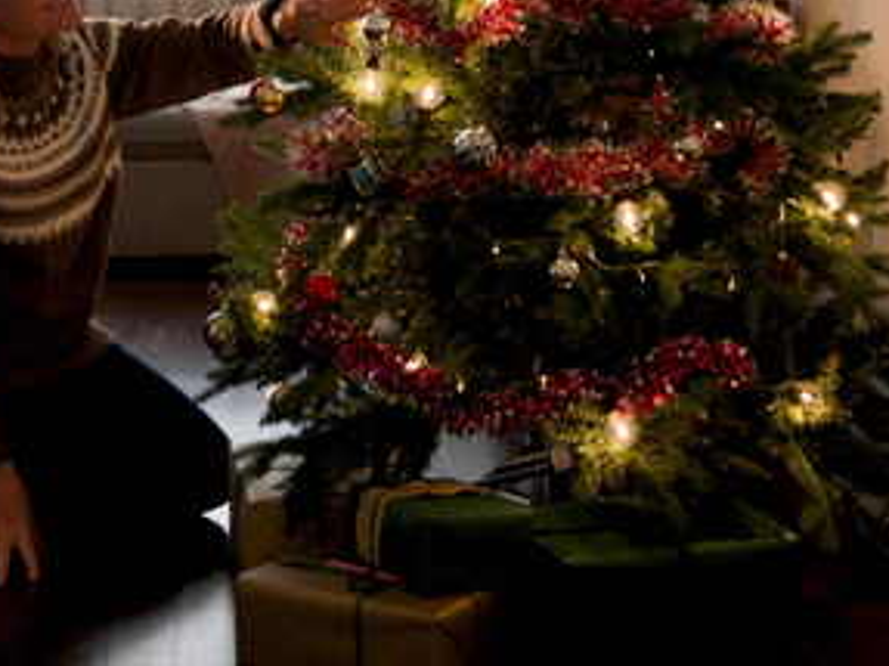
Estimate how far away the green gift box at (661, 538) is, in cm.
267.8
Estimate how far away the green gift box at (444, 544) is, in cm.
261.7
